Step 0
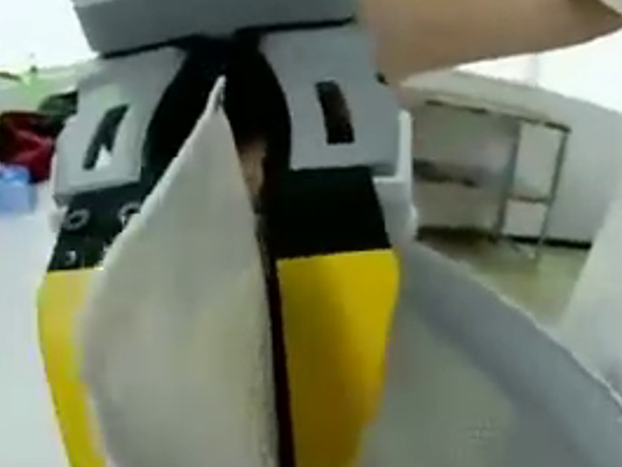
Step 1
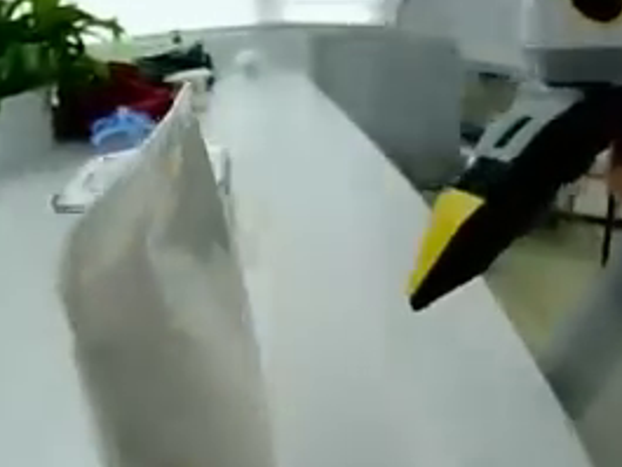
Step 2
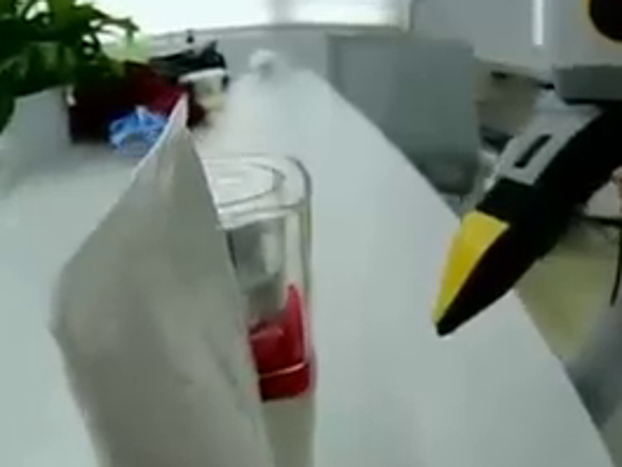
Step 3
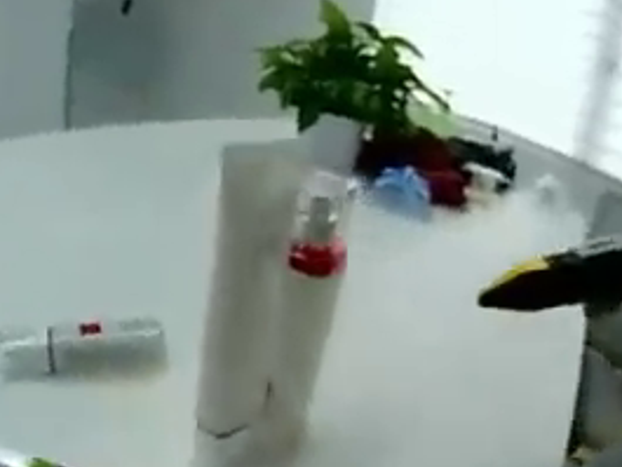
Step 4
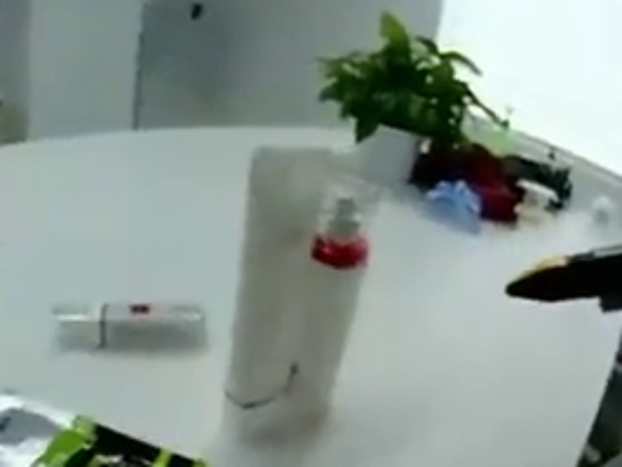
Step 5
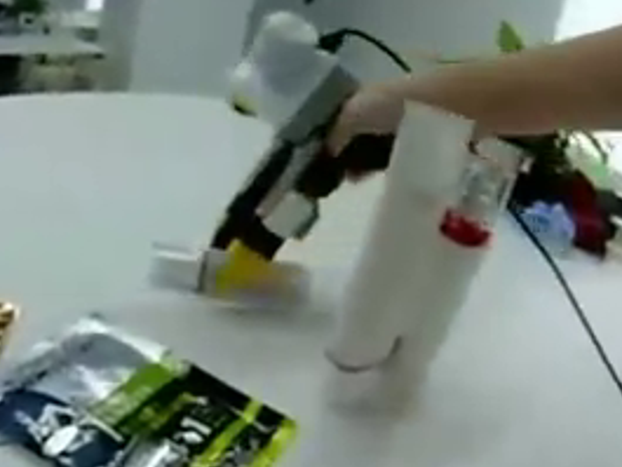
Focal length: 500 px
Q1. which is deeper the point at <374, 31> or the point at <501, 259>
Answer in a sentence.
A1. The point at <374, 31> is farther.

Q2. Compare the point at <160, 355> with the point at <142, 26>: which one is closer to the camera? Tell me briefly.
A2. Going with the point at <160, 355>.

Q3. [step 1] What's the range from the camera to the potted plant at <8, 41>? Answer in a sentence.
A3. The depth is 0.71 m.

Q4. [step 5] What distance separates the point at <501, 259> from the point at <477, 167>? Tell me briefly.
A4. About 0.44 m, straight-line.

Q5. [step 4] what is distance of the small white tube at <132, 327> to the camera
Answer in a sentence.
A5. The small white tube at <132, 327> sits about 0.36 m away.

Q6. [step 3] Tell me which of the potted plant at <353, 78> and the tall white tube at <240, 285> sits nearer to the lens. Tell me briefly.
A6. The tall white tube, by the look of it.

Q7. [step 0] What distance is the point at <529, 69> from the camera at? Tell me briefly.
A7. Estimated at 2.45 m.

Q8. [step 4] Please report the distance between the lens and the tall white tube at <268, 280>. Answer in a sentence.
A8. It's about 0.26 m away.

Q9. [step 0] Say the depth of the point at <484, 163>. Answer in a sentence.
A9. The point at <484, 163> sits about 2.42 m away.

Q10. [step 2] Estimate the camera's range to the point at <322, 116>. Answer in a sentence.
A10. That's 0.97 m.

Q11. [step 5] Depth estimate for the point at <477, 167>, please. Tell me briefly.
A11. Roughly 0.28 m from the viewpoint.

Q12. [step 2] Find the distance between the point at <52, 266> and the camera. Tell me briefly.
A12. Estimated at 0.42 m.

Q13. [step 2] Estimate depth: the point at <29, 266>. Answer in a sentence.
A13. The point at <29, 266> sits about 0.43 m away.

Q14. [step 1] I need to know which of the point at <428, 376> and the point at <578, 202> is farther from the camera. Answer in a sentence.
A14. The point at <578, 202> is the farther one.

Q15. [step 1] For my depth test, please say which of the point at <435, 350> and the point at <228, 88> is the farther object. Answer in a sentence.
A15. It would be the point at <228, 88>.

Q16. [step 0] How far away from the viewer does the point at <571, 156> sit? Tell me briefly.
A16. About 2.50 m.

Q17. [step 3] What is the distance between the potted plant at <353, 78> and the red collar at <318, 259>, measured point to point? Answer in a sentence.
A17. I get 0.80 m.

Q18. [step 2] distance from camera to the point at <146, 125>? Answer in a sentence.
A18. I'd say 0.70 m.

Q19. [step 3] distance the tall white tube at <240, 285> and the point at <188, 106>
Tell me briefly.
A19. Close to 2.93 m.

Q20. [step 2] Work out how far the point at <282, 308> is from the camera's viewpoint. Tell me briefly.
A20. About 0.12 m from the camera.

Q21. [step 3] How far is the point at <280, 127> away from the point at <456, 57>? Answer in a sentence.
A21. I'd say 1.14 m.

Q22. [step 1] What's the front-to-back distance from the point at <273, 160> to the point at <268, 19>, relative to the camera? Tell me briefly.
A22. About 1.41 m.

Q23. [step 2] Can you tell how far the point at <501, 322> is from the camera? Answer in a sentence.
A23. It's about 0.35 m away.

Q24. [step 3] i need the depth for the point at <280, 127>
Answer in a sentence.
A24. That's 1.61 m.

